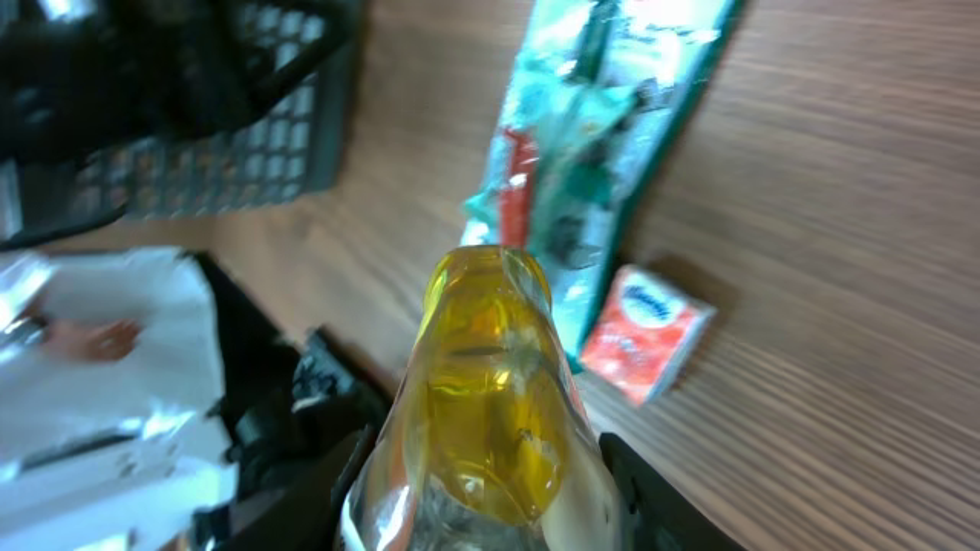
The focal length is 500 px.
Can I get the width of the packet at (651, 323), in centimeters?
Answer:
5.4
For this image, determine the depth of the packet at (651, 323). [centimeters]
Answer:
28.6
